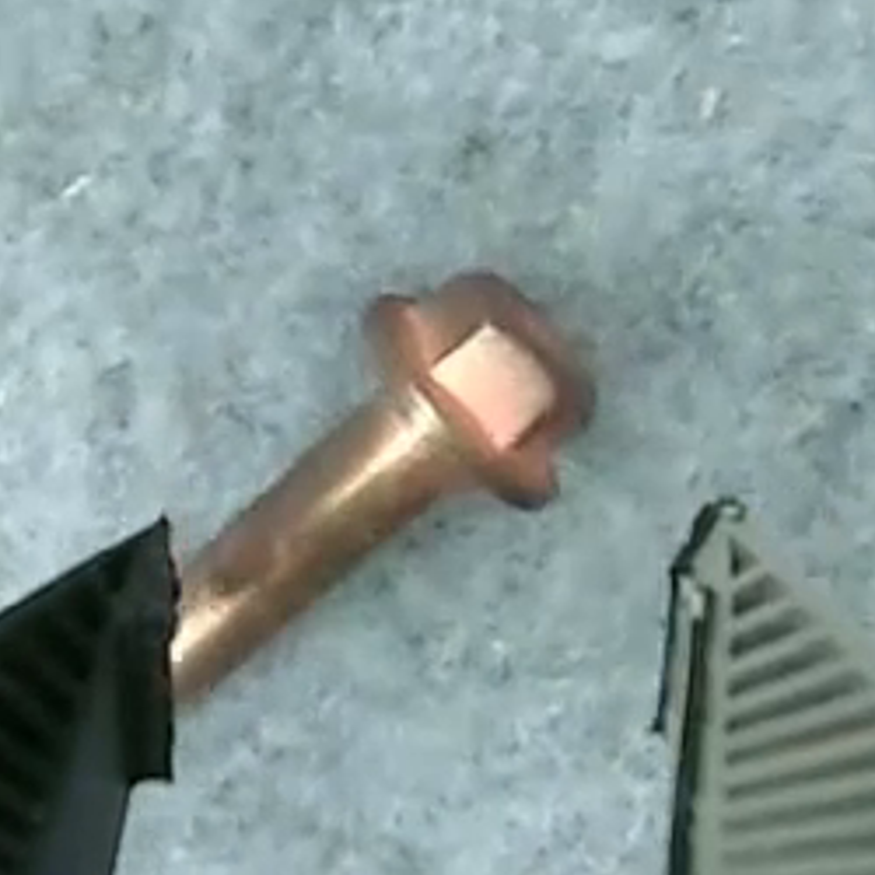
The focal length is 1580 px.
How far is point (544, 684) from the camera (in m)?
0.149
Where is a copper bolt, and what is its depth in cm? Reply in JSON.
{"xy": [425, 449], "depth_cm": 12.6}
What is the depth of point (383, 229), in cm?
12.5
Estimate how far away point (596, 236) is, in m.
0.127
